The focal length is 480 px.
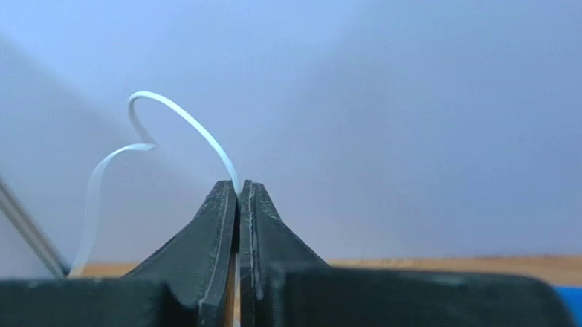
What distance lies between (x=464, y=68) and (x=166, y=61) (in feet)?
1.34

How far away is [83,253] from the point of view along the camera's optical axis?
104.7 centimetres

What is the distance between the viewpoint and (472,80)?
646mm

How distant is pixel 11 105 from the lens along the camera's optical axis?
2.575 feet

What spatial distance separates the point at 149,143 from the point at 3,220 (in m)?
0.41

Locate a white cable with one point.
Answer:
(92, 208)

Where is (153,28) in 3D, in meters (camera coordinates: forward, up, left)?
(0.653, 0.191, 0.195)

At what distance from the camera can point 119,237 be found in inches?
38.94

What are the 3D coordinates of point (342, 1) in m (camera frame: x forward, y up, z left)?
(0.597, 0.202, -0.063)

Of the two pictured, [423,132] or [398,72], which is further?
[423,132]

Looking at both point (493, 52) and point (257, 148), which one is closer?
point (493, 52)

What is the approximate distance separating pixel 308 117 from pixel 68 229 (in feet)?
2.02

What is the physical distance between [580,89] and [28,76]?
2.625ft

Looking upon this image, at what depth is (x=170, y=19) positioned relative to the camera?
641 millimetres

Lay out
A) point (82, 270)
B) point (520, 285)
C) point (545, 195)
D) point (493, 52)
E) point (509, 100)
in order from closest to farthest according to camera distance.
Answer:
point (520, 285)
point (493, 52)
point (509, 100)
point (545, 195)
point (82, 270)

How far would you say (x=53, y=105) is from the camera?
77.3cm

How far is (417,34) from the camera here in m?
0.61

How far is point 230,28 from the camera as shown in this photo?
25.23 inches
